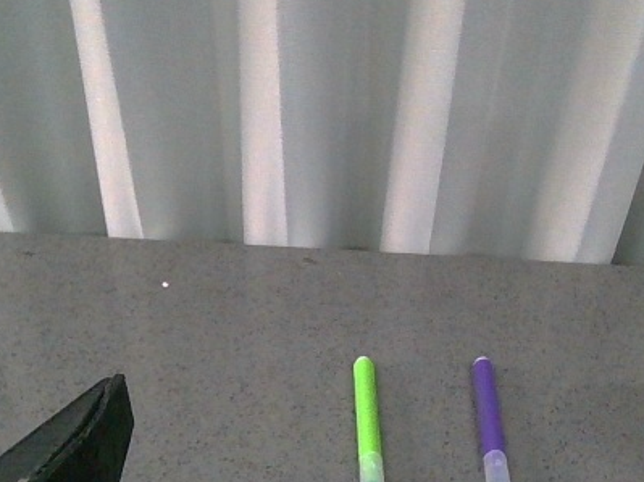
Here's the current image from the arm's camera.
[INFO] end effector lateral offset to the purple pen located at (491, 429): 4 in to the right
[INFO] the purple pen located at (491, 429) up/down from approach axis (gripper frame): 10 in down
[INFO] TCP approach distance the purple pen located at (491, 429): 10 in
